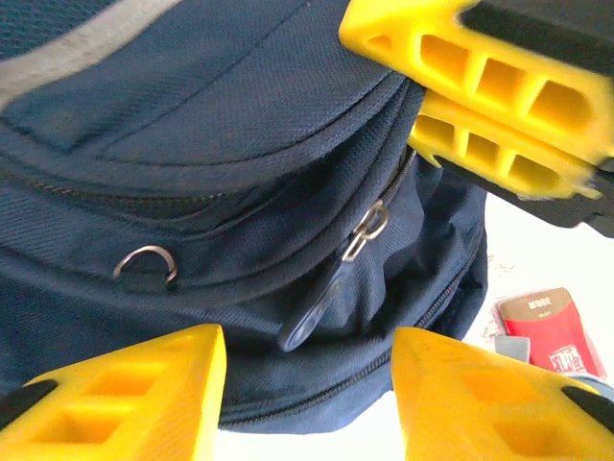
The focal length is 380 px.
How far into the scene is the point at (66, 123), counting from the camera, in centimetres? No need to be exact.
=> About 7 cm.
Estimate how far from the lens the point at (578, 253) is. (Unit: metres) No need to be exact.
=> About 0.34 m.
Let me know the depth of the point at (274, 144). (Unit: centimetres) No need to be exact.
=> About 8 cm.
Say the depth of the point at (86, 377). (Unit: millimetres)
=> About 66 mm.
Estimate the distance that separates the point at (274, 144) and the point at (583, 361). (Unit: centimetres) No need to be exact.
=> About 32 cm.
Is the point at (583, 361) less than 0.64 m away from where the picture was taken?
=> Yes.
